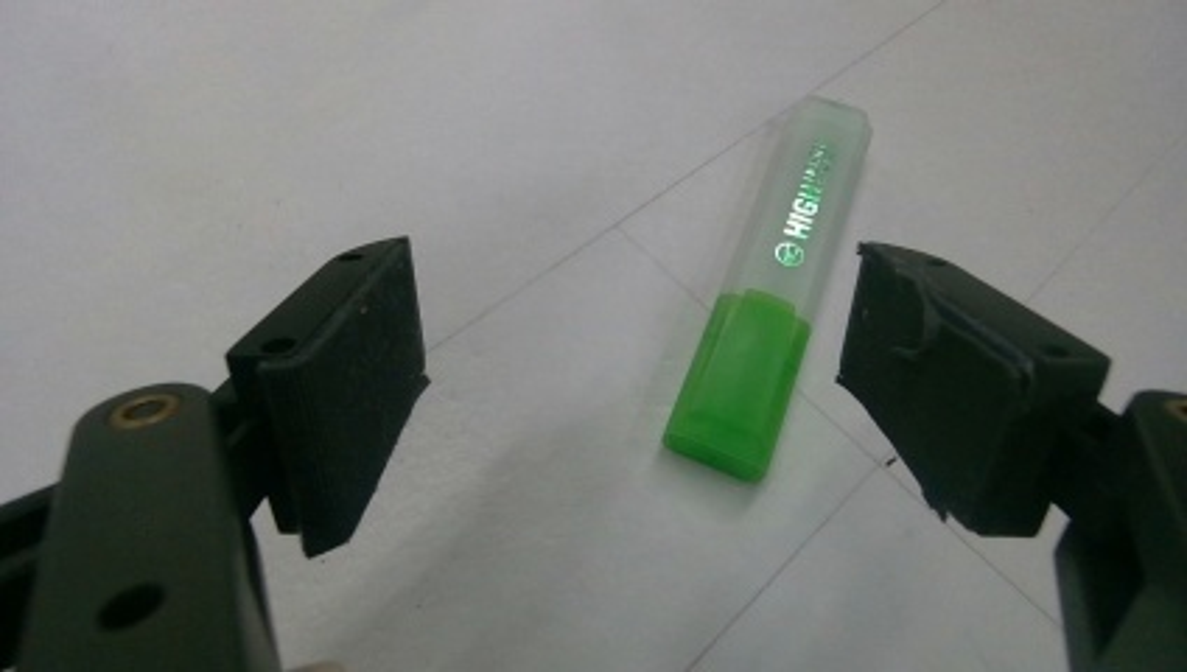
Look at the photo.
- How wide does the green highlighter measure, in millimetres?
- 23 mm
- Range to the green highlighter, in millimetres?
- 138 mm
